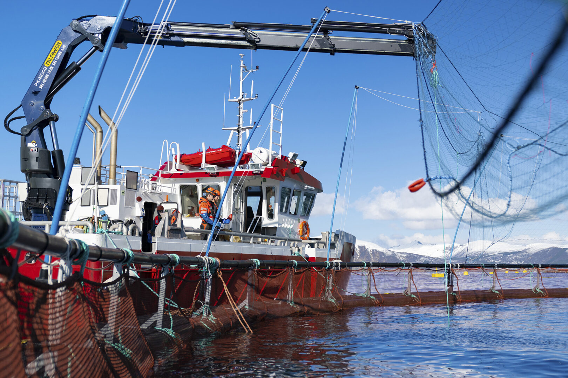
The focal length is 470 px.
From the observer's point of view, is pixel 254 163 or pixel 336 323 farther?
pixel 254 163

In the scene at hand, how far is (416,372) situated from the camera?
558 cm

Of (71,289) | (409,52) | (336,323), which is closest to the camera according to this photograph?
(71,289)

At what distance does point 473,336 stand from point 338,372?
3.73 metres

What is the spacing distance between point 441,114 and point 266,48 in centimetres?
568

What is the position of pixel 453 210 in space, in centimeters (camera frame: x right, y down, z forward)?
(306, 38, 845)

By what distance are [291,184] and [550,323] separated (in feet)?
25.3

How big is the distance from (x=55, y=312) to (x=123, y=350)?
1296mm

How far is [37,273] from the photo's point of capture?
7.00 m

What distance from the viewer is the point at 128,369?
14.1 feet

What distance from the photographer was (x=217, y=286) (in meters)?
9.19

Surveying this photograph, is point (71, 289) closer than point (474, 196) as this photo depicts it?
Yes

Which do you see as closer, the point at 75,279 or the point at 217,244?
the point at 75,279

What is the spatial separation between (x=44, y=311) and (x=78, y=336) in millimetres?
540

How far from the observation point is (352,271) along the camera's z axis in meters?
14.1

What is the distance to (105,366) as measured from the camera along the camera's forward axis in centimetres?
385

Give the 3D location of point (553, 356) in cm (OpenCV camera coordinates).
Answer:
(373, 232, 648)

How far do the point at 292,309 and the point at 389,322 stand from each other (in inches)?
83.7

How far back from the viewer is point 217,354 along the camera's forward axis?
631 cm

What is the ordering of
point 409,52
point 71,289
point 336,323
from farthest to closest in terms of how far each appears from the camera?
point 409,52 → point 336,323 → point 71,289

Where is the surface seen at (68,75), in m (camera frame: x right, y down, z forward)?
(-4.44, -2.34, 9.66)

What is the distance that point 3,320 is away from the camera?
250 centimetres

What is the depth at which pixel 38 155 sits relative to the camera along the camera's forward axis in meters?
8.66
